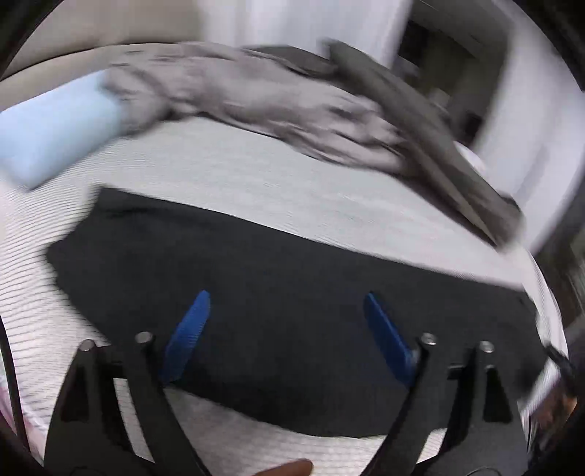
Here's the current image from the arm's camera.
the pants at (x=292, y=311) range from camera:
0.27 metres
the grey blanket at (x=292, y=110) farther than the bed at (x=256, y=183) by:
0.12 metres
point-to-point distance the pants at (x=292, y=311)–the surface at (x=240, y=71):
0.82 metres
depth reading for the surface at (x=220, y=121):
0.69 metres
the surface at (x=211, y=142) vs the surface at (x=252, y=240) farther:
the surface at (x=211, y=142)
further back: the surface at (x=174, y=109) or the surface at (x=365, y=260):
the surface at (x=174, y=109)
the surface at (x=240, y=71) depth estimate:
0.67 metres
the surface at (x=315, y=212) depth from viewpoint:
0.46 metres
